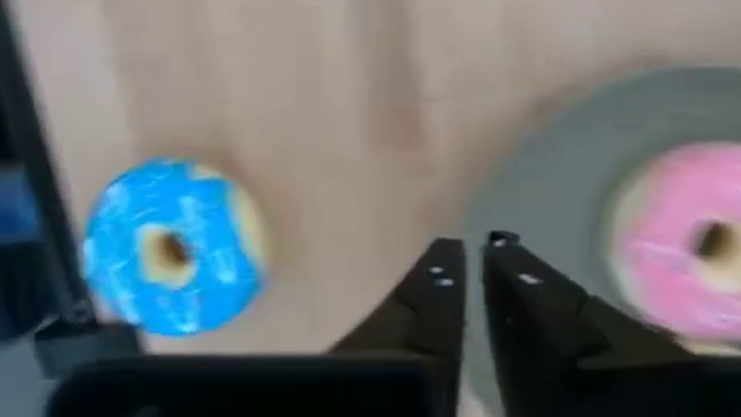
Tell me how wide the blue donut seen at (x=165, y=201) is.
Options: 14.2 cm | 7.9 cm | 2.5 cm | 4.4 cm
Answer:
7.9 cm
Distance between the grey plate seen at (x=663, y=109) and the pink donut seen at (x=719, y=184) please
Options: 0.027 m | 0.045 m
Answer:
0.045 m
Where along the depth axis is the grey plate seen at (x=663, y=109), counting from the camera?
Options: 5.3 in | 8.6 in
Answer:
8.6 in
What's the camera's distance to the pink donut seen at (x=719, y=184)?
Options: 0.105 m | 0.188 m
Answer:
0.188 m
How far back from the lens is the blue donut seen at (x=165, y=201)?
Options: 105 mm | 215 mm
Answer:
215 mm
